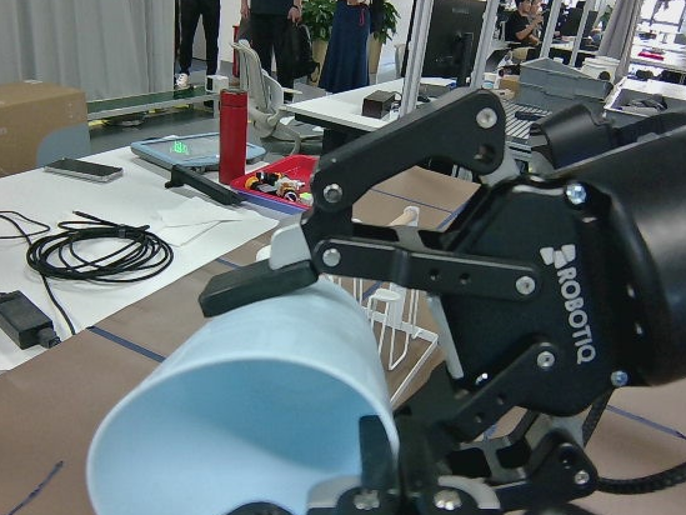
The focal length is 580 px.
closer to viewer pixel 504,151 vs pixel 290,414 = pixel 504,151
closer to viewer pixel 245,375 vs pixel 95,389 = pixel 245,375
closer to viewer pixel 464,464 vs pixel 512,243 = pixel 512,243
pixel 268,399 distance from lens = 202 mm
